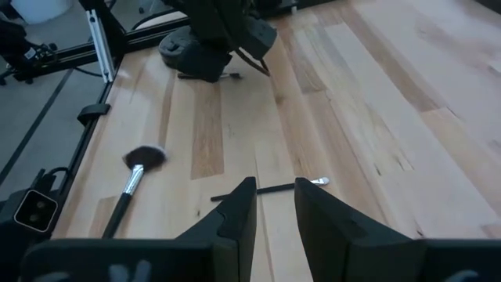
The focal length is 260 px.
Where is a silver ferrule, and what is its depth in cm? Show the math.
Position in the image: (138, 169)
Edge pixels: (128, 192), (140, 164)
Size in the image = √((140 − 128)² + (192 − 164)²) = 30 px
Physical size ≈ 4.2 cm
Depth = focal length × physical size ÷ size in the image = 260 × 4.2 ÷ 30 = 36.4 cm
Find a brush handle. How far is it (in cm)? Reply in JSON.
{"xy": [122, 204], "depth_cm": 32.3}
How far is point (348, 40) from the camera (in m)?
0.465
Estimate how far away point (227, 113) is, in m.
0.403
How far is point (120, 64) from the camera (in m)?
0.578
